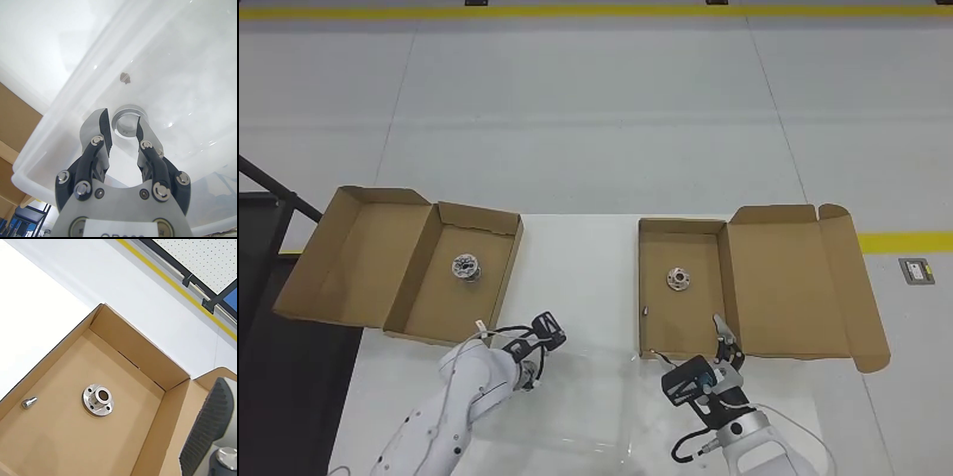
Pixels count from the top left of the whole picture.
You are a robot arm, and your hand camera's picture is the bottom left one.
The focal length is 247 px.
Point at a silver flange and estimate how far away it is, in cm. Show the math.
Location: (97, 395)
Edge pixels: (93, 385), (101, 417)
Apparent size = √((101 - 93)² + (417 - 385)²) = 33 px
Actual size ≈ 5.2 cm
Distance = focal length · actual size / apparent size = 247 · 5.2 / 33 = 38.9 cm
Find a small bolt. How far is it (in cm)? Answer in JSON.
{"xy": [28, 403], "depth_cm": 33.3}
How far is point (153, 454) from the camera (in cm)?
34.2
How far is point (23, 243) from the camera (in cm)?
132.1
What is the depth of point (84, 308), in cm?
47.0
